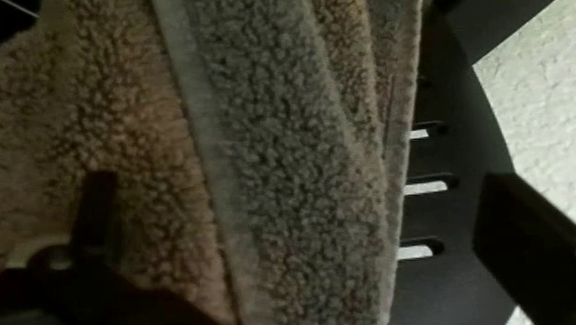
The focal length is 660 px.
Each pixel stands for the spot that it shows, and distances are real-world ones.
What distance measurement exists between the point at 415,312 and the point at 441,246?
0.097 ft

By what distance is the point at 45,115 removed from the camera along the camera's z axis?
6.02 inches

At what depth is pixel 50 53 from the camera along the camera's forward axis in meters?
0.16

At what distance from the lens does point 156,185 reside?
15.4 centimetres

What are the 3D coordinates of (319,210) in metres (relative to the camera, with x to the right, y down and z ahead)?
(0.008, 0.012, 0.173)

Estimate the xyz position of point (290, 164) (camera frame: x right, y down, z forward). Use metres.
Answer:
(0.000, 0.000, 0.171)

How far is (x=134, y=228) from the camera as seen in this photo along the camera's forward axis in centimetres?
14.9

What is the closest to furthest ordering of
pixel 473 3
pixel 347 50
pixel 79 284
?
pixel 79 284, pixel 347 50, pixel 473 3

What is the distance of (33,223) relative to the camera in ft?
0.47

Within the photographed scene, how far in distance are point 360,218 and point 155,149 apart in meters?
0.06

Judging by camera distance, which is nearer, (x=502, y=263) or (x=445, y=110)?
(x=502, y=263)

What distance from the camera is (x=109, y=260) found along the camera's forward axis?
12.6cm

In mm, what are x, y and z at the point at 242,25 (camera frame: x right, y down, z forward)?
(-12, -35, 170)

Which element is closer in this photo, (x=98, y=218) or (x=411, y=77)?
(x=98, y=218)

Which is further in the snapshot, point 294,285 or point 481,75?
point 481,75

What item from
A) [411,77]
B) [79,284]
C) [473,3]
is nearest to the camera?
[79,284]

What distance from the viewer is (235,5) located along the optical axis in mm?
170

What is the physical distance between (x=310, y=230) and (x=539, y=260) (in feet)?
0.17

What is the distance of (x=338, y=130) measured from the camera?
0.587ft

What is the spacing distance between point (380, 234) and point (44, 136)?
0.09 m

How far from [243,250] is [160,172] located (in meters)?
0.03

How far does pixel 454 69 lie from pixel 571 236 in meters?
0.21

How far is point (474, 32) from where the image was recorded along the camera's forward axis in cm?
41.8
